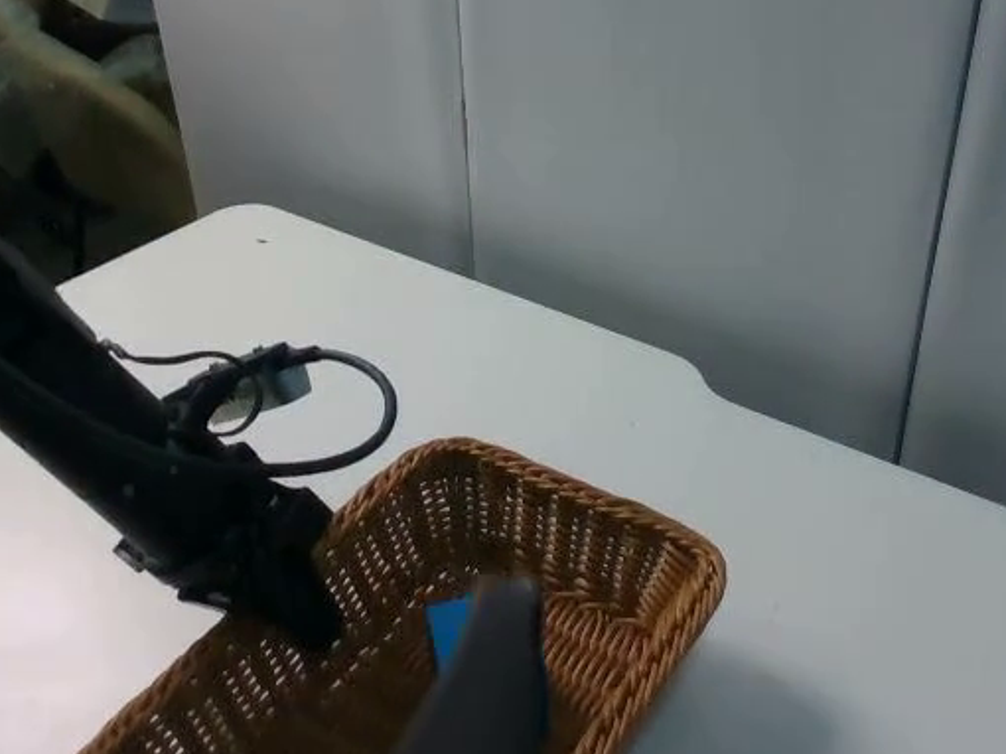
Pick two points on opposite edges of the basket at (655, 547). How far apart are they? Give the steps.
Actual size ≈ 15.7 cm
Edge pixels: (394, 460), (394, 739)
Size in the image = 739 - 460 = 279 px
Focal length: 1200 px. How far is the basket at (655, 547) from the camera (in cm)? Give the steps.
Distance from the camera = focal length · actual size / size in the image = 1200 · 15.7 / 279 = 67.5 cm
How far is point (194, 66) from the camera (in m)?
1.234
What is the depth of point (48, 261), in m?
2.444
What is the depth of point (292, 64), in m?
1.131
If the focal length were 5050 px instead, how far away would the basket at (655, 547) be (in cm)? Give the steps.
Distance from the camera = focal length · actual size / size in the image = 5050 · 15.7 / 279 = 284.2 cm
